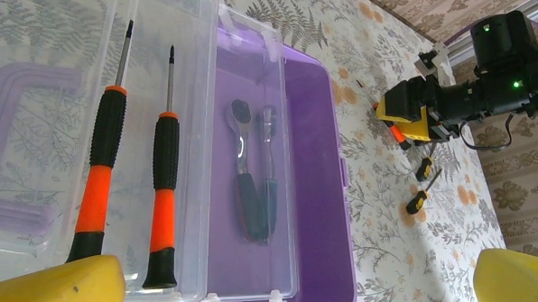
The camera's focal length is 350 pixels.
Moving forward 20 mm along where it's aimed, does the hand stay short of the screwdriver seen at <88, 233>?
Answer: yes
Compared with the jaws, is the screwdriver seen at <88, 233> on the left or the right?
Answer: The screwdriver seen at <88, 233> is positioned to the gripper's left.
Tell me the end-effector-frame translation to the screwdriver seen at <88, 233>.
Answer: The fingertips will meet the screwdriver seen at <88, 233> after a gripper-frame move of 84 mm left, 23 mm down and 41 mm forward.
